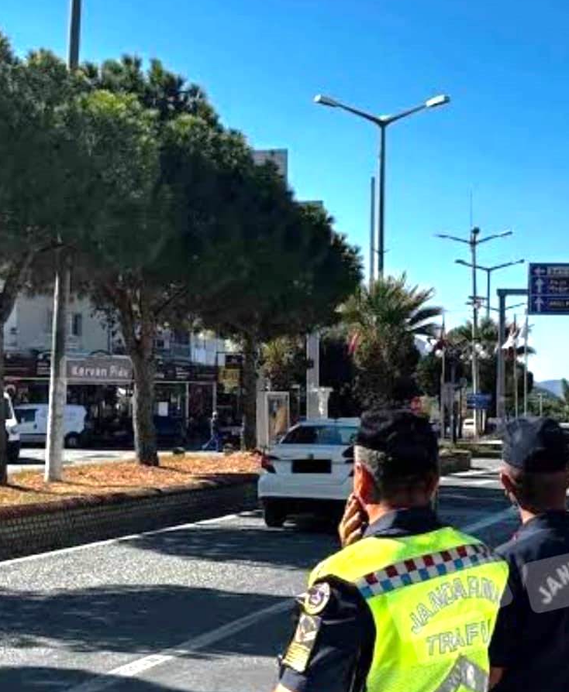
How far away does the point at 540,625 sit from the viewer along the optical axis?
297cm

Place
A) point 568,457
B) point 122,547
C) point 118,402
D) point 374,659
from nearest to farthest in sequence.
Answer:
point 374,659 → point 568,457 → point 122,547 → point 118,402

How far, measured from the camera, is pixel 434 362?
65.7 m

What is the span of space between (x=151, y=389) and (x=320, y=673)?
1977 cm

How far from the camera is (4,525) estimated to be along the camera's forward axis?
12890 millimetres

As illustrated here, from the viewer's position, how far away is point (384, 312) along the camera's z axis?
1398 inches

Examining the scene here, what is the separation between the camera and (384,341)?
3522cm

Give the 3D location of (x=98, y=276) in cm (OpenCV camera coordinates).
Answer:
(-303, -113, 1827)

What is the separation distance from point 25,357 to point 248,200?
33737mm

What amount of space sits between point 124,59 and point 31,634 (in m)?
15.5

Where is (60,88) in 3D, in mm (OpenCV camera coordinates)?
(-2987, -3443, 14990)

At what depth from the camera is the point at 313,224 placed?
25.4 m

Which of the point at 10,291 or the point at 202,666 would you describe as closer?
the point at 202,666

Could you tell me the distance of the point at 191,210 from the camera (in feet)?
64.3

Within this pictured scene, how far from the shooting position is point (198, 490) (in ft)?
58.6

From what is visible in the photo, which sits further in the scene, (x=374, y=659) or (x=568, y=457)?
(x=568, y=457)

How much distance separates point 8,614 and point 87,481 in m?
8.55

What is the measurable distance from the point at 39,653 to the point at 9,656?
0.69 ft

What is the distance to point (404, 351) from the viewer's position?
35969 mm

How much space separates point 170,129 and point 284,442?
260 inches

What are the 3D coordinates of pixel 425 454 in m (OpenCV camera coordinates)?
(0.33, 0.26, 2.67)

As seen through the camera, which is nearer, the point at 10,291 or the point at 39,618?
the point at 39,618

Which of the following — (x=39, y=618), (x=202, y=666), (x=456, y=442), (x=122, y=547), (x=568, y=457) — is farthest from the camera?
(x=456, y=442)
